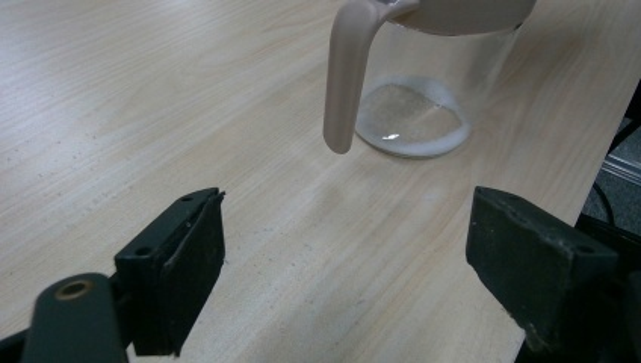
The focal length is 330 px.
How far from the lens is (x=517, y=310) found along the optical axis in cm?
7.9

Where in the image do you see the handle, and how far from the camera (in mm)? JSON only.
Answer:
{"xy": [343, 76], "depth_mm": 132}

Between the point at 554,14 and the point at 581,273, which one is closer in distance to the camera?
the point at 581,273

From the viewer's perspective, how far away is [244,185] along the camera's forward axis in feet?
0.586

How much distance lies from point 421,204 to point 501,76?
143mm

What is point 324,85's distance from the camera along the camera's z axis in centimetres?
23.4

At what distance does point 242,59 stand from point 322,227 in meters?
0.160

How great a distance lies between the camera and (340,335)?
0.133m

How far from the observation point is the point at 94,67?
24.4 cm

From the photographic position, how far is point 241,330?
13.3 cm

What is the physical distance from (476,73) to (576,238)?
0.108 metres

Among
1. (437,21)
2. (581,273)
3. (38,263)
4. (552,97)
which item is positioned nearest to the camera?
(581,273)

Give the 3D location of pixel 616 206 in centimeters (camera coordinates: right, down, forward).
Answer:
(72.4, 6.0, 79.8)

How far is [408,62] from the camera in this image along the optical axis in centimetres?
14.8

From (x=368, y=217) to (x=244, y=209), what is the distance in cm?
6.4

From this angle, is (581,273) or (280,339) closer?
(581,273)

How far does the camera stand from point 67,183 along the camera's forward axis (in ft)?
0.577

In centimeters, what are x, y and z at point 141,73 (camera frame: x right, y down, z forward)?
(-13.2, -8.0, 24.0)
